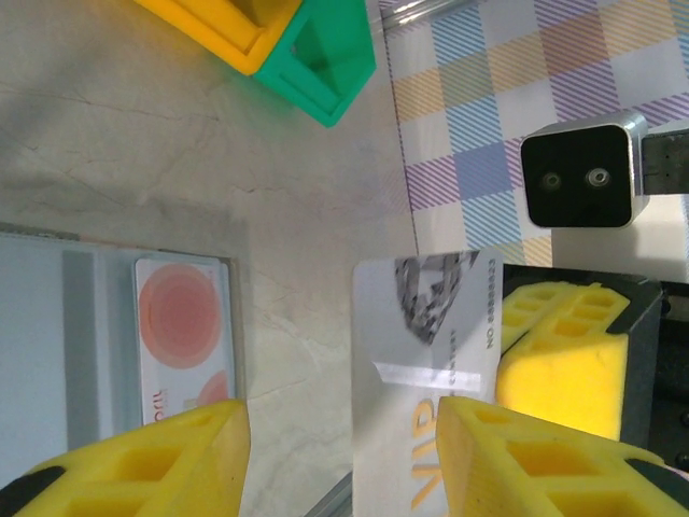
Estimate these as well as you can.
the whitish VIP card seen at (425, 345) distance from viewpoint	4.0 inches
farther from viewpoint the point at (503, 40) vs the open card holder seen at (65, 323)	The point at (503, 40)
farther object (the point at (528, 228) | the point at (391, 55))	The point at (391, 55)
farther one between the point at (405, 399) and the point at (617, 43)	The point at (617, 43)
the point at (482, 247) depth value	28.9 inches
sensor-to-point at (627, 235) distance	6.8 inches
